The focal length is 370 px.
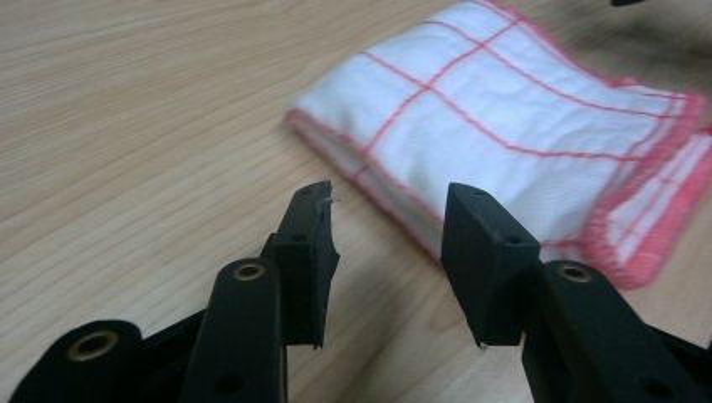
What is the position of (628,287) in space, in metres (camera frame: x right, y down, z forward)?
(0.087, 0.027, 0.115)

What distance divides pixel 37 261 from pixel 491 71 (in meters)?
0.186

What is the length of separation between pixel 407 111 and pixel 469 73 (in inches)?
1.62

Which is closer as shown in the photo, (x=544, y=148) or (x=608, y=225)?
(x=608, y=225)

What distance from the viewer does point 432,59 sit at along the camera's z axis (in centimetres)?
15.9

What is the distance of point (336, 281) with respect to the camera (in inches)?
4.84

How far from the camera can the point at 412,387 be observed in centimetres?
10.7

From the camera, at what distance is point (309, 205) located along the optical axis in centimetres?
8.7

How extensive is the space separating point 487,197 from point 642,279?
6.6cm

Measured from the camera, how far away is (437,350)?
0.372 ft

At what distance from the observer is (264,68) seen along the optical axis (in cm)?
18.2

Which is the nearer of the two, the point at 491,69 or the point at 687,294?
the point at 687,294

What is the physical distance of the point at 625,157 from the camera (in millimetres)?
134

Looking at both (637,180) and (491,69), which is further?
(491,69)

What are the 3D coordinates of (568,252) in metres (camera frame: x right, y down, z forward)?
(0.070, 0.017, 0.119)

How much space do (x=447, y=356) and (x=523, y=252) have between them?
0.057 m

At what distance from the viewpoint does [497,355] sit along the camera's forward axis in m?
0.114
